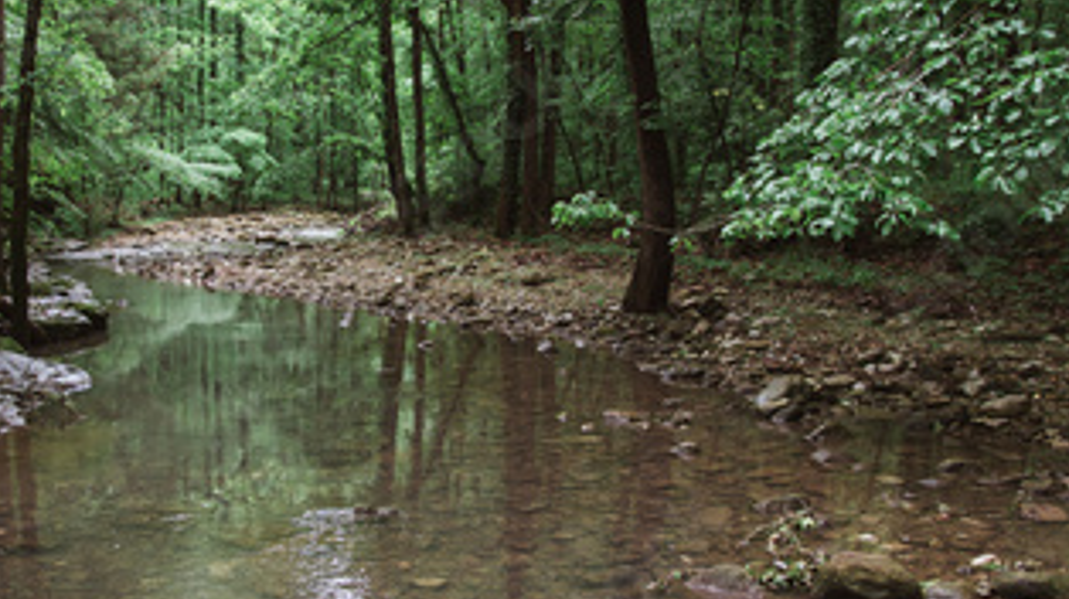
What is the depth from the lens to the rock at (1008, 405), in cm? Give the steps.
Edge pixels: (977, 411), (1031, 402)
True size across the line of sight ≈ 39.8 cm
Size in the image = √((1031 - 977)² + (411 - 402)²) = 55 px
Focal length ≈ 810 px
Depth = focal length × true size / size in the image = 810 × 39.8 / 55 = 586.1 cm
